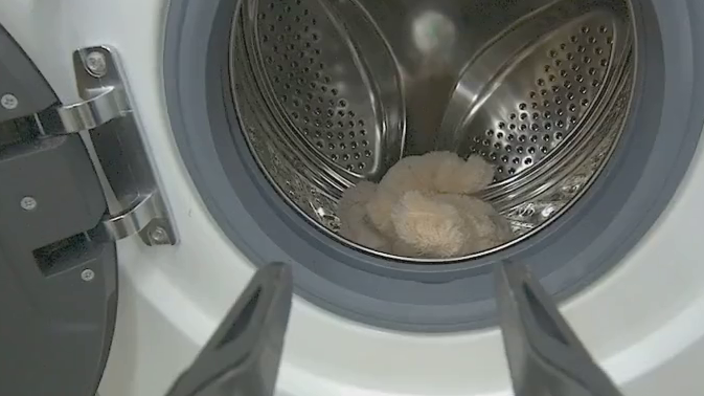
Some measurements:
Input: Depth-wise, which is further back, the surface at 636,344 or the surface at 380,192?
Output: surface at 380,192
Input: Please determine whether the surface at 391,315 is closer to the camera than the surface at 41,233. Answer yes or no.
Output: No
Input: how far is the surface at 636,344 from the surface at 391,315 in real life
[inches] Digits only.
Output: 7.5
